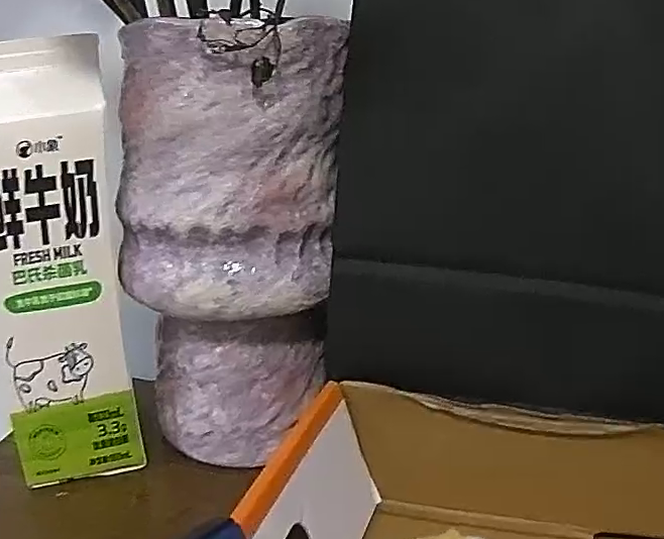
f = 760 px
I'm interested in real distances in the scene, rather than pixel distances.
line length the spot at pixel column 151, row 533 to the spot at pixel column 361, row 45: 0.256 metres
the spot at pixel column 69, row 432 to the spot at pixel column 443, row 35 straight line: 0.279 metres
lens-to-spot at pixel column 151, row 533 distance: 0.358 metres
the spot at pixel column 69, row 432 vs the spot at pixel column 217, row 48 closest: The spot at pixel column 217, row 48
